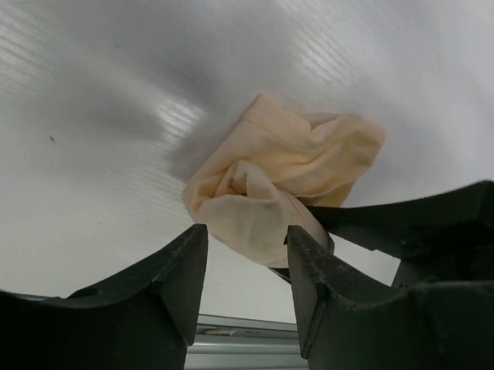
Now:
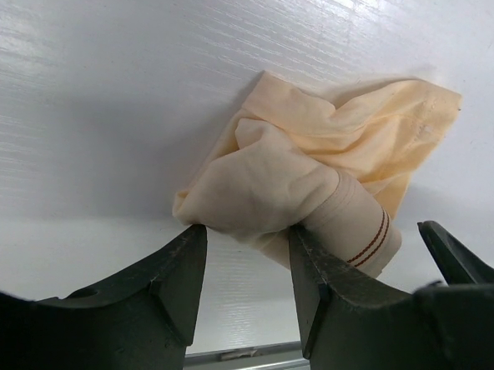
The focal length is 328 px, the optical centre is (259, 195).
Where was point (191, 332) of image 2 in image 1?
on the gripper
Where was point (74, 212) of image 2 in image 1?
[179, 147]
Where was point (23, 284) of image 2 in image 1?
[110, 202]
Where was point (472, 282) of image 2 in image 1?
moved
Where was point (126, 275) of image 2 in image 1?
on the gripper
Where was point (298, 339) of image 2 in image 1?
[276, 321]
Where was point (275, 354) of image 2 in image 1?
[254, 334]
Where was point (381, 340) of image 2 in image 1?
on the gripper
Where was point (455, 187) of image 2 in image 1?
hidden
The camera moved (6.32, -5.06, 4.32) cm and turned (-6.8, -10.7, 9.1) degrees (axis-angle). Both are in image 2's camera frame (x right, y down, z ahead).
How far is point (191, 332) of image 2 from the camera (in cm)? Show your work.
Same point in image 1: it moves with the camera, so can't triangulate
Depth by eye ≈ 12.2 cm
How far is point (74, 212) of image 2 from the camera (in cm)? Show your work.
Same point in image 1: (179, 147)
Lens distortion: small
With the camera's turn undone = (179, 147) rotated by (6.8, 10.7, -9.1) degrees = (231, 117)
Disparity in x = 231 - 74 = 157 px
Pixels from centre = 231 - 259 = -28 px
Depth = (focal length · move right - pixels from centre · move ahead) / disparity = (328 · 6.32 - (-28) · 4.32) / 157 = (2072.96 - (-120.96)) / 157 = 2193.92 / 157 = 14.0 cm
